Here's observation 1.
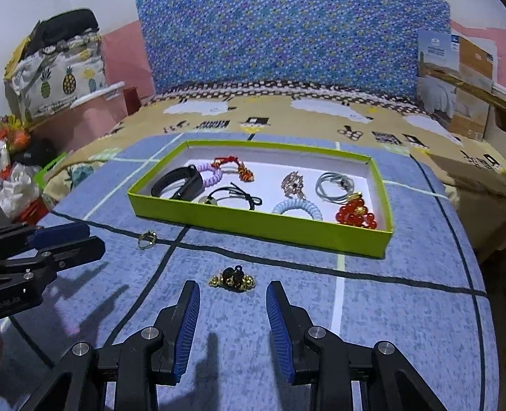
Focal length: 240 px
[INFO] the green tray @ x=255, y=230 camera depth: 21.6 centimetres
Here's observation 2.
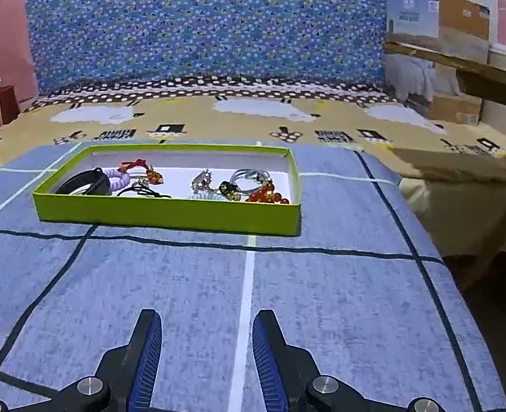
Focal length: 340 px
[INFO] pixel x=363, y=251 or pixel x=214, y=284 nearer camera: pixel x=214, y=284
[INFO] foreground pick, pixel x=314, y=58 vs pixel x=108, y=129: pixel x=108, y=129
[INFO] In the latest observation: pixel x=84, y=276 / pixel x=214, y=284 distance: 10.6 centimetres
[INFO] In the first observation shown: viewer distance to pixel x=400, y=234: 21.5 centimetres
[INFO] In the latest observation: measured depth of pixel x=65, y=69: 134.8 centimetres
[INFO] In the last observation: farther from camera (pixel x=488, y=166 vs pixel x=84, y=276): pixel x=488, y=166
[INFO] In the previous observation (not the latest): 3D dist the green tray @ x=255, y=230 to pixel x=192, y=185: 10.0 centimetres
